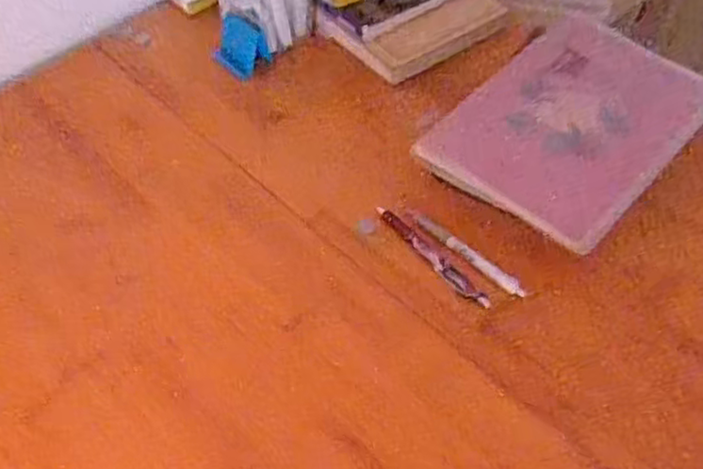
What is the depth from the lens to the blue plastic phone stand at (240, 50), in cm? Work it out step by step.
Opposite edges: (243, 16), (243, 80)
Physical span across the line of sight ≈ 7.4 cm
Span in the image = 80 − 16 = 64 px
Focal length ≈ 680 px
Distance = focal length × physical span ÷ span in the image = 680 × 7.4 ÷ 64 = 78.6 cm
